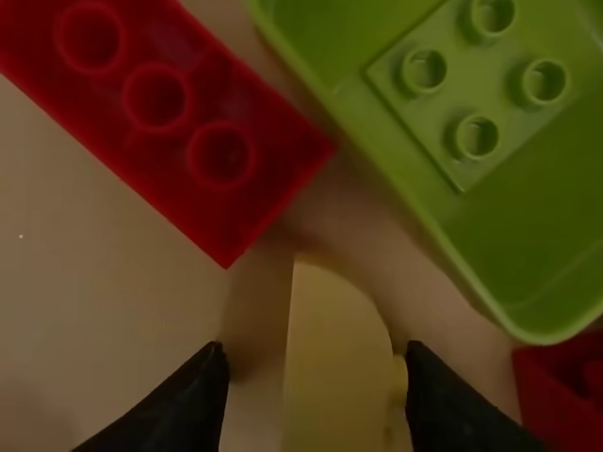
Input: Which do the jaws come closer to, the red brick near x=188, y=122 or the pale yellow block near x=340, y=367?
Output: Between the pale yellow block near x=340, y=367 and the red brick near x=188, y=122, the end-of-arm tool is nearest to the pale yellow block.
Input: In this picture, the green hollow block near x=527, y=217 is left of the gripper or right?
Output: With respect to the fingers, the green hollow block near x=527, y=217 is located on the right.
Input: wrist camera: gripper needs up or down to point at the green hollow block near x=527, y=217?
Output: To be aimed dead at the green hollow block near x=527, y=217, I should move in my camera view up.
